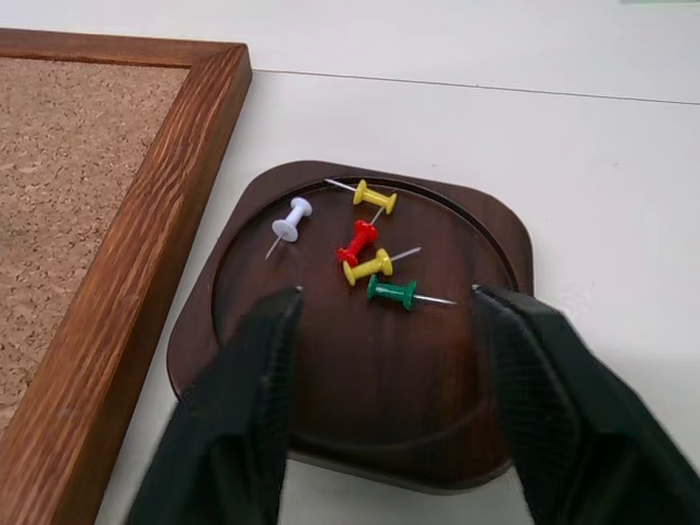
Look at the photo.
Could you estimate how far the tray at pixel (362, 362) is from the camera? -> Around 107 millimeters
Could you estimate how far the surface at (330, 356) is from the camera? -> Around 108 millimeters
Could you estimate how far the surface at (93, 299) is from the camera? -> Around 108 millimeters
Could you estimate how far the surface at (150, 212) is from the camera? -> Around 125 millimeters
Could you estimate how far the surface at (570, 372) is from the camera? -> Around 65 millimeters
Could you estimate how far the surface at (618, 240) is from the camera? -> Around 145 millimeters
